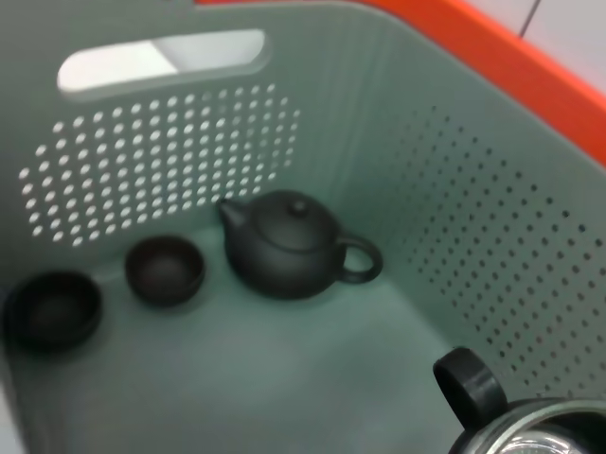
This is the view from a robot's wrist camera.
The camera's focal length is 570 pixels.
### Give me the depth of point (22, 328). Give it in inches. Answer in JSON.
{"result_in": 12.4}

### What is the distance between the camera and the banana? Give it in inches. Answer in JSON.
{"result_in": null}

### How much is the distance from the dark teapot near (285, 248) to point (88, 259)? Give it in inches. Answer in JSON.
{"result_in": 4.8}

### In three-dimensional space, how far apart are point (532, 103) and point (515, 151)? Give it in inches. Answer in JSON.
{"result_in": 1.0}

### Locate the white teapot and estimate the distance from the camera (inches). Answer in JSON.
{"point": null, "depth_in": null}

